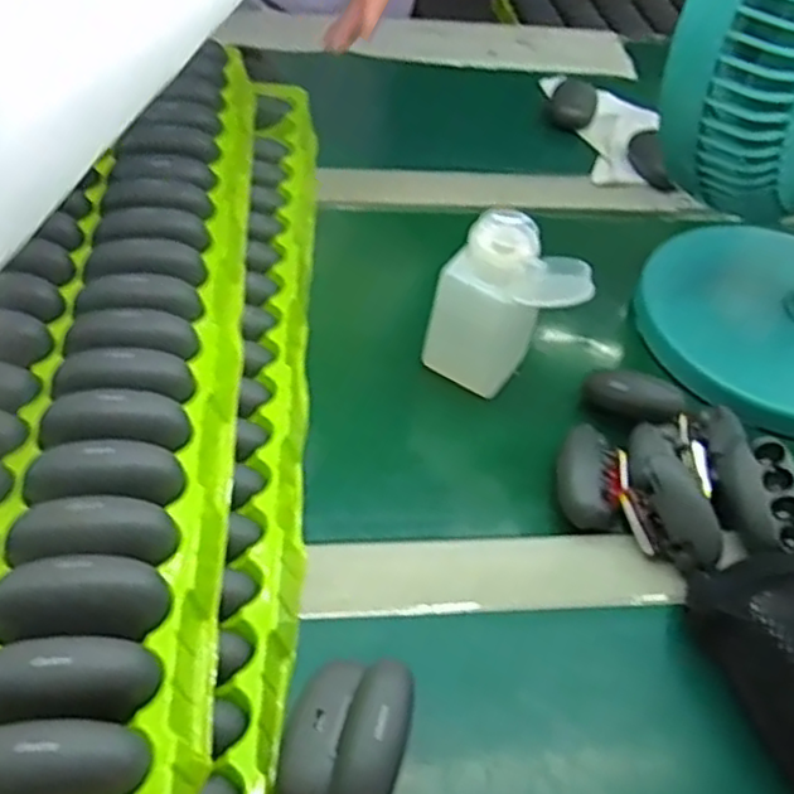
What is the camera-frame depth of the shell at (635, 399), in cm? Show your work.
Opposite edges: (584, 381), (687, 410)
True size parallel to the image plane ≈ 6.4 cm
Size in pixels = √((687 − 584)² + (410 − 381)²) = 107 px
Focal length ≈ 810 px
Distance from the camera = focal length × true size ÷ size in pixels = 810 × 6.4 ÷ 107 = 48.4 cm
